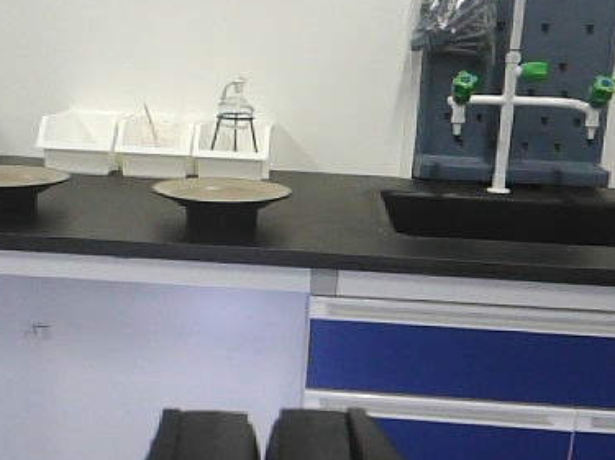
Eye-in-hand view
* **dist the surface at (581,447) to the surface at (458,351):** 0.23 m.
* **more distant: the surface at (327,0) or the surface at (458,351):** The surface at (327,0).
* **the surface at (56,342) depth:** 1.56 m.
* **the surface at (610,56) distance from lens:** 1.78 m.
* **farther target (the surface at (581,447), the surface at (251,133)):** The surface at (251,133).
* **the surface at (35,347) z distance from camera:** 1.57 m.
